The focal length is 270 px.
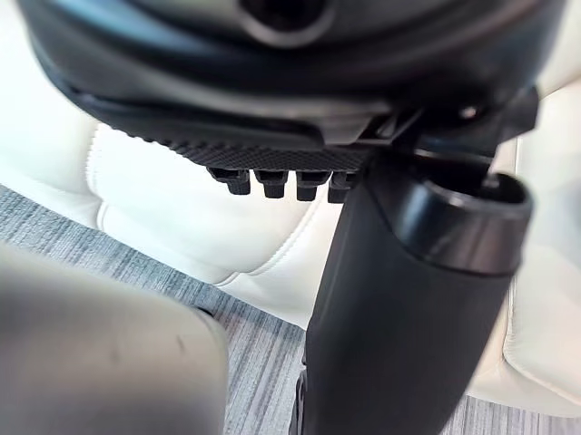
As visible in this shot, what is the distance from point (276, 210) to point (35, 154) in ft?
0.799

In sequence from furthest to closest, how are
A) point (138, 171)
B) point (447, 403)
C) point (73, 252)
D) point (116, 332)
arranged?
point (73, 252) → point (138, 171) → point (116, 332) → point (447, 403)

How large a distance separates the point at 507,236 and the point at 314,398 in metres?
0.069

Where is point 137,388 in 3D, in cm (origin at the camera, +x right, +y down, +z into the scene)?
(-7.2, 6.9, 11.8)

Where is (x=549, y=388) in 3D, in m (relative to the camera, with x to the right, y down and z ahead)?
(0.384, 0.243, 0.408)

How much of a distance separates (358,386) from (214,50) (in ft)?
0.243

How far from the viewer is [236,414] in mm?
602

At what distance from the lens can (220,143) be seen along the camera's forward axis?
58 mm

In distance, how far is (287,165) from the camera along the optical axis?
2.82 inches

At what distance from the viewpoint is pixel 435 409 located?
0.203ft

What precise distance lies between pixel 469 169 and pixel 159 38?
5.7 cm

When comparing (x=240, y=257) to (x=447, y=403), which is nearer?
(x=447, y=403)

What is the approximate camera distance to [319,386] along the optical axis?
7.8 cm

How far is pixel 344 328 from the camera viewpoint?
0.065 meters

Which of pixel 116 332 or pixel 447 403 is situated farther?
pixel 116 332

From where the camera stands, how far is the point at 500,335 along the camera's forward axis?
1.230ft

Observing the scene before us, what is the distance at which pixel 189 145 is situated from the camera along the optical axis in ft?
0.200

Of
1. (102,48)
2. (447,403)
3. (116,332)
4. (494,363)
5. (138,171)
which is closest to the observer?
(102,48)

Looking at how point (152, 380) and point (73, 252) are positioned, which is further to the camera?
point (73, 252)

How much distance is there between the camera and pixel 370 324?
0.061 m

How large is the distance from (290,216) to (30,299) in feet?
0.684

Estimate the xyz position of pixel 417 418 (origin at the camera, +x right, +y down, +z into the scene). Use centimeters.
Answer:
(2.7, 4.3, 6.2)

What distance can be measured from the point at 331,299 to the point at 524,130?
54 millimetres
